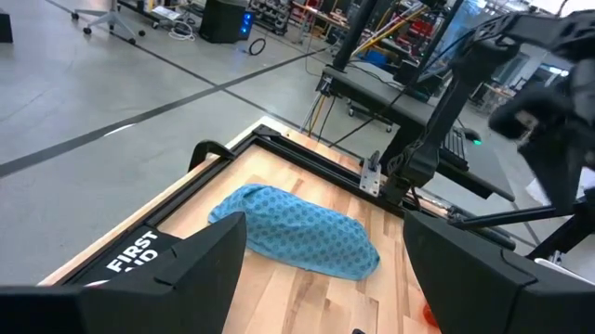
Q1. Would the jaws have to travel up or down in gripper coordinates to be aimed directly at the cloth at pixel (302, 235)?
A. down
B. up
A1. A

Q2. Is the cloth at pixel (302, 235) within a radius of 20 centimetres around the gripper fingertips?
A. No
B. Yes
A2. A

